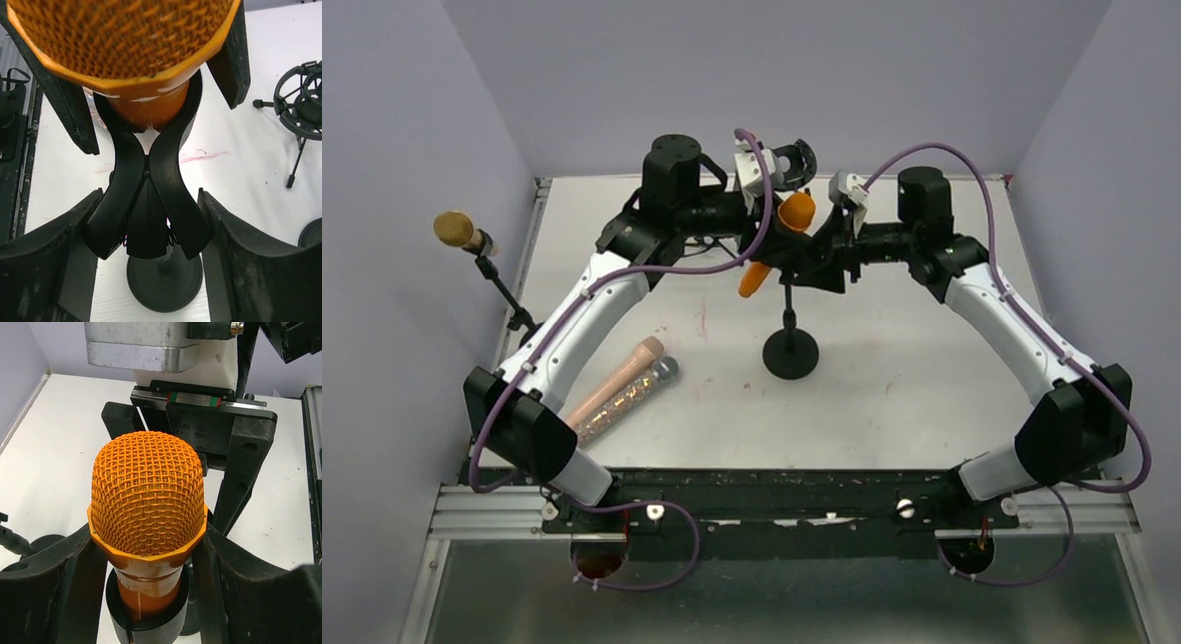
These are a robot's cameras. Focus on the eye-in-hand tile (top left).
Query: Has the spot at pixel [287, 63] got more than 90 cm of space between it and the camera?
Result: no
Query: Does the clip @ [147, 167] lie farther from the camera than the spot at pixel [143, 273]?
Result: no
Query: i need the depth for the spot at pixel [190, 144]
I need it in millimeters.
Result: About 485 mm from the camera.
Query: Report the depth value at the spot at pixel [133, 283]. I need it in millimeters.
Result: Somewhere near 376 mm.
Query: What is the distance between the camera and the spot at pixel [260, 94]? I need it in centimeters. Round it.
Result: Roughly 53 cm.
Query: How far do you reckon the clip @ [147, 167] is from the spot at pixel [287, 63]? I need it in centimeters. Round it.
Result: The distance is about 57 cm.
